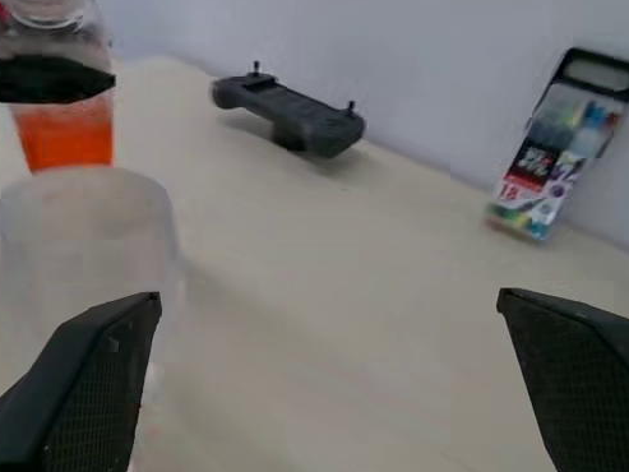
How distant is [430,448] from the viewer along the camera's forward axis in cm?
31.6

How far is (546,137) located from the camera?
0.559 metres

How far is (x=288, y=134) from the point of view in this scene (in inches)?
25.48

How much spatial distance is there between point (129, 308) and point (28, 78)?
9.20 inches

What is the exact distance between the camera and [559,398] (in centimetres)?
8.4

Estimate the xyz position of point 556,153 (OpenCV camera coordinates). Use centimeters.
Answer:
(25.7, -8.7, 55.2)

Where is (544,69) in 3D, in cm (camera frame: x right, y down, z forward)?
(26.0, -18.9, 59.3)

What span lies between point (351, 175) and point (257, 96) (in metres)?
0.163

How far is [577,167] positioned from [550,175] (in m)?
0.026

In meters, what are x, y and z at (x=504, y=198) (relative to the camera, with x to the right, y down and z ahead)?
(0.208, -0.041, 0.567)

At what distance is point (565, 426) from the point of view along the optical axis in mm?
82

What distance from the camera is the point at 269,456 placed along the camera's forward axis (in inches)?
11.35

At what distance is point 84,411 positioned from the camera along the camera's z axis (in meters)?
0.064

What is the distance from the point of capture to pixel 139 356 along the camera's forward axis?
0.087 m

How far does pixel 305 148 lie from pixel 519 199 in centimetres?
26.3

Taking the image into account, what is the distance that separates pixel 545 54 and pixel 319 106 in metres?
0.265

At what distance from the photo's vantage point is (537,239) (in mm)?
557
